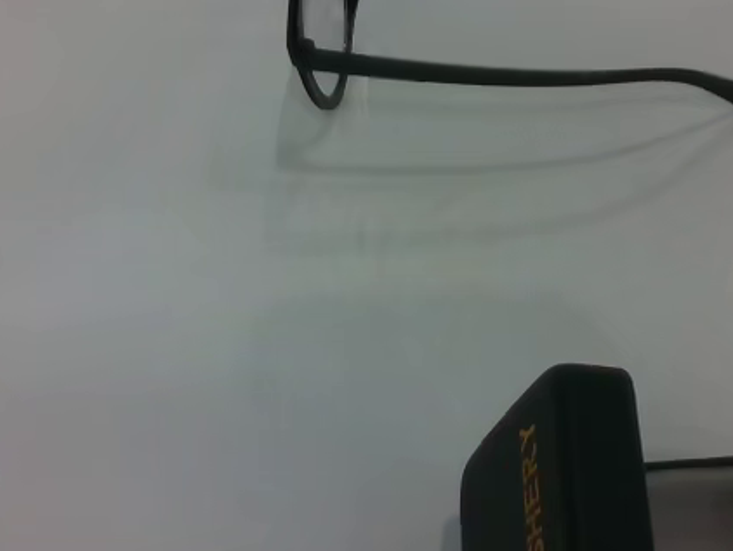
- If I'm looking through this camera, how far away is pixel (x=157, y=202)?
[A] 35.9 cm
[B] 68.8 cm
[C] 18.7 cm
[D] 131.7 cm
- A
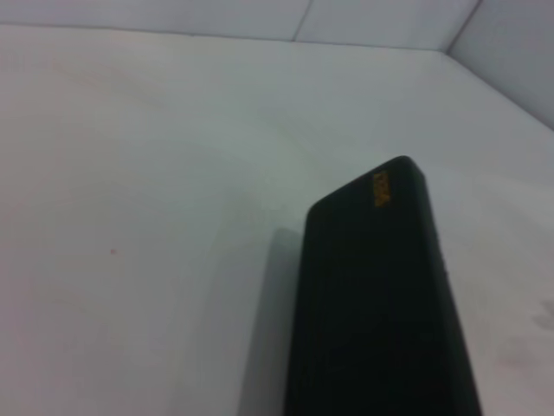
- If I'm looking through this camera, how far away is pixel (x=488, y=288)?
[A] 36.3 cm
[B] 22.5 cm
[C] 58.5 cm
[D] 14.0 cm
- A
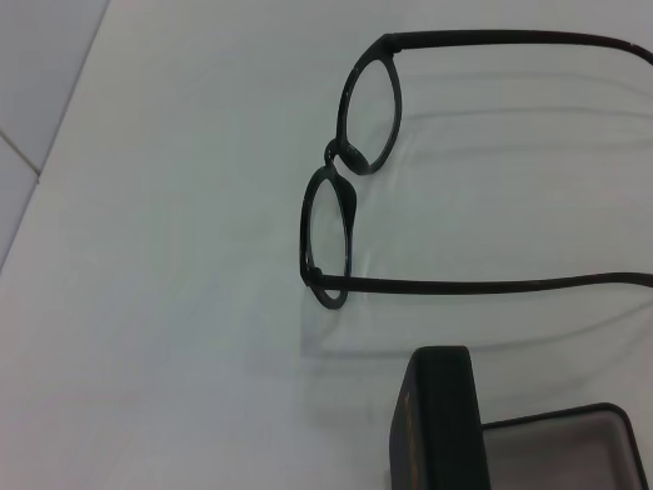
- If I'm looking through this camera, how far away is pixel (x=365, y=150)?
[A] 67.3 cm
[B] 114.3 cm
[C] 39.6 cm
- C
